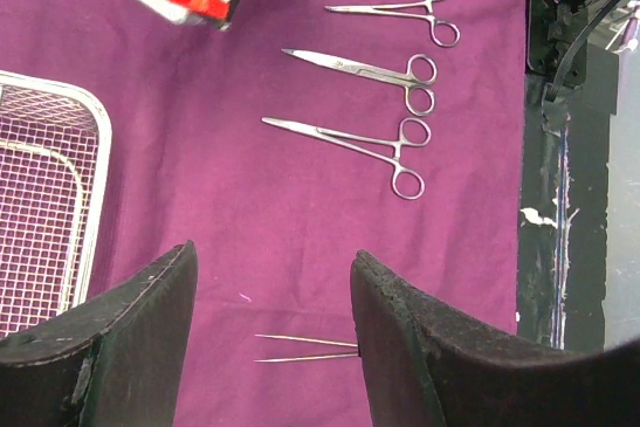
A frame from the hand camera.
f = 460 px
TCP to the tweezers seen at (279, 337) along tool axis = 5.3 centimeters
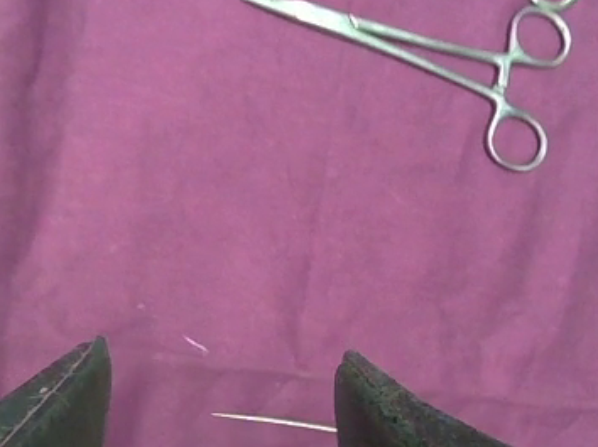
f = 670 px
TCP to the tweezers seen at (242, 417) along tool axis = 3.9 centimeters
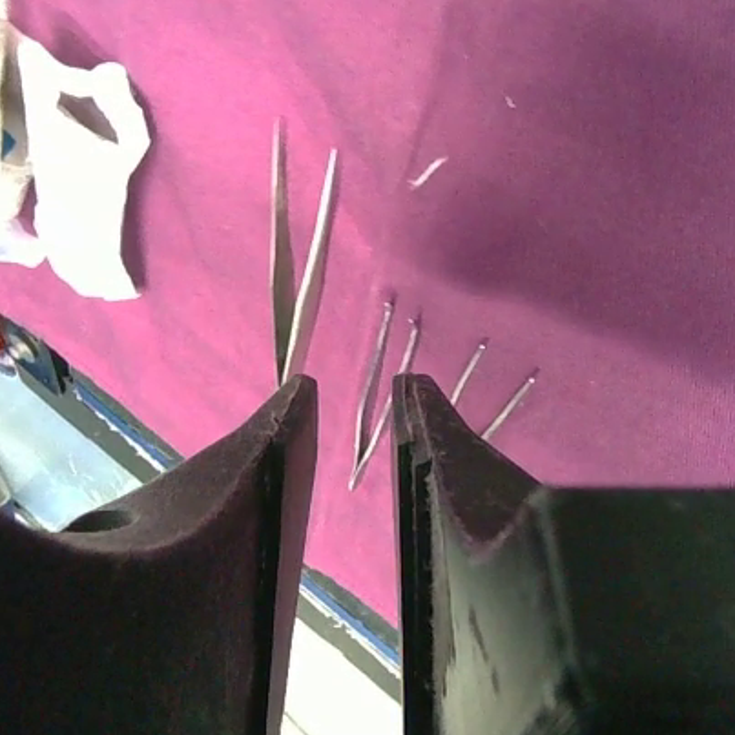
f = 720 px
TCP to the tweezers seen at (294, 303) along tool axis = 5.5 centimeters
